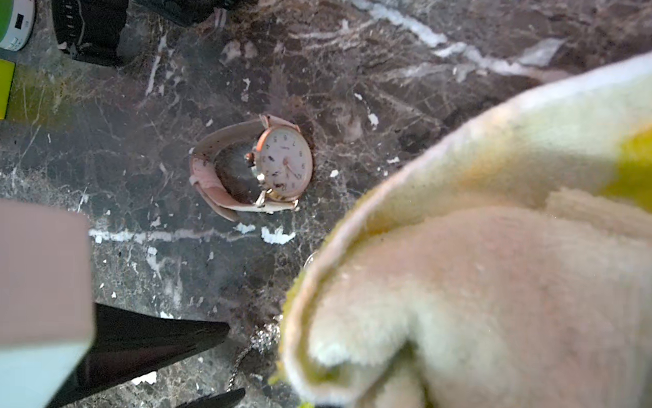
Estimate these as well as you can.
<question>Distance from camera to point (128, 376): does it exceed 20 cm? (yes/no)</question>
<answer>no</answer>
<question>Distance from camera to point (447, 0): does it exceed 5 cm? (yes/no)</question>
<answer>yes</answer>
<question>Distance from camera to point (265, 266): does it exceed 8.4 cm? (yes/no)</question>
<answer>yes</answer>
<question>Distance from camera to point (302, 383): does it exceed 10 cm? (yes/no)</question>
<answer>no</answer>
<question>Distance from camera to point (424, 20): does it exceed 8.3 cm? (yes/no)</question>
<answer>yes</answer>
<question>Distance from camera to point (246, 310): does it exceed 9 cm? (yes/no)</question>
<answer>yes</answer>
